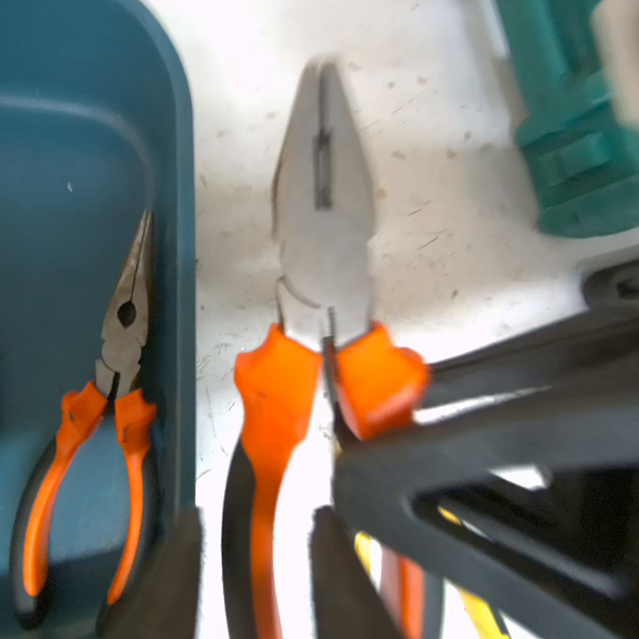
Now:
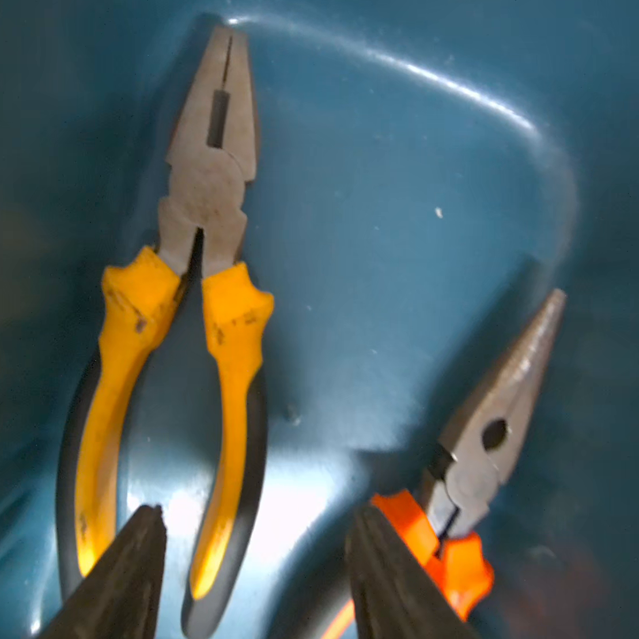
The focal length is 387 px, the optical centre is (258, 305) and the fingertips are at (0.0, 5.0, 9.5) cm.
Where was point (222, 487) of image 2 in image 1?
out of view
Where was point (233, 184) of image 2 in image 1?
out of view
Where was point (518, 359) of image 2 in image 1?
[128, 261]
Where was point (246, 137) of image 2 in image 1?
out of view
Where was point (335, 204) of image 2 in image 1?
out of view
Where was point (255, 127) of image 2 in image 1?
out of view
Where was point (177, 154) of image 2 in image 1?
out of view
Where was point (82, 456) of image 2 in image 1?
out of view
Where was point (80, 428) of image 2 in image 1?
out of view
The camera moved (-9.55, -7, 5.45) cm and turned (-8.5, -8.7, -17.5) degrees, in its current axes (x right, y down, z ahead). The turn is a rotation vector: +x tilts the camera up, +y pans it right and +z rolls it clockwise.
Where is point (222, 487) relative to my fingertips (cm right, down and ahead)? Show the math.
In image 1: out of view, so can't triangulate
Estimated depth ≈ 11.0 cm
Right of the camera ≈ -1.0 cm
Down from the camera ≈ 4.9 cm
Offset = (right, down, depth) − fingertips = (-1.0, 4.9, 11.0) − (0.0, 5.0, 9.5) = (-1.0, -0.1, 1.5) cm
Between the fingers? maybe
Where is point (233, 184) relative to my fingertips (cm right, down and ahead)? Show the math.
In image 1: out of view, so can't triangulate
Estimated depth ≈ 10.4 cm
Right of the camera ≈ -0.7 cm
Down from the camera ≈ -3.1 cm
Offset = (right, down, depth) − fingertips = (-0.7, -3.1, 10.4) − (0.0, 5.0, 9.5) = (-0.7, -8.1, 0.9) cm
Between the fingers? no
